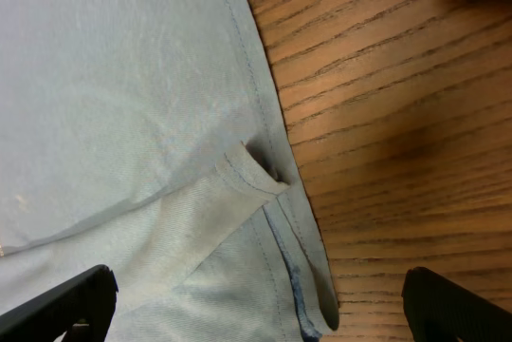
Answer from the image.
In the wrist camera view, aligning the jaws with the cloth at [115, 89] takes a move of 84 mm to the left and 40 mm up.
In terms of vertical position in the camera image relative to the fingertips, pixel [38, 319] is further down.
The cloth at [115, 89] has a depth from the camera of 177 mm.
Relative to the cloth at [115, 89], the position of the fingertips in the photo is lower.
